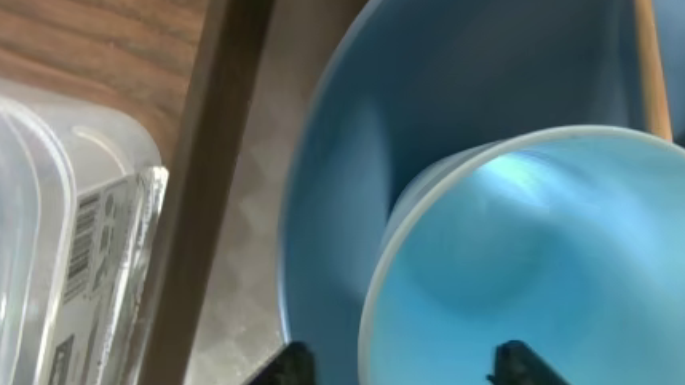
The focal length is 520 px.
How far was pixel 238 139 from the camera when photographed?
0.556ft

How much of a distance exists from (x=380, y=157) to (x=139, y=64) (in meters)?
0.081

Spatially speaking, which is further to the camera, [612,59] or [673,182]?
[612,59]

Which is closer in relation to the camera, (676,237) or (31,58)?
(676,237)

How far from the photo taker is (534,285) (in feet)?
0.526

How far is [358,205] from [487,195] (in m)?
0.044

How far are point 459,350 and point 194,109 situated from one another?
0.109 meters

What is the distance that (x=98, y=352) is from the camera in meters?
0.143

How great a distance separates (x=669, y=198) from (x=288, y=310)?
0.088 meters

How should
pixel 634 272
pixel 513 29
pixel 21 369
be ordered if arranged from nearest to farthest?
pixel 21 369, pixel 634 272, pixel 513 29

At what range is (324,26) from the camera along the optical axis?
0.540 feet

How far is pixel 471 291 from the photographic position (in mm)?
166

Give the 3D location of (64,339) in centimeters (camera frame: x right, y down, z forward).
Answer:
(-5.8, 3.1, 11.6)

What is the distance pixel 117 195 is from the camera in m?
0.129

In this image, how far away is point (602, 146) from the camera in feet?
0.308

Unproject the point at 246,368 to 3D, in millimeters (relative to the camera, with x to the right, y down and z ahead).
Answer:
(-32, 59, 180)

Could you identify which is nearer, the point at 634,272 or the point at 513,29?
the point at 634,272

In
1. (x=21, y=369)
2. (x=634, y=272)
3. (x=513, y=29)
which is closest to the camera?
(x=21, y=369)

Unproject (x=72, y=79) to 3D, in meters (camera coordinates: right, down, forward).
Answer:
(-0.082, -0.035, 0.168)

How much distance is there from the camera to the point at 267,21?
0.164 metres

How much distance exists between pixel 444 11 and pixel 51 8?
0.388ft

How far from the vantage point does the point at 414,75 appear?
0.144 metres
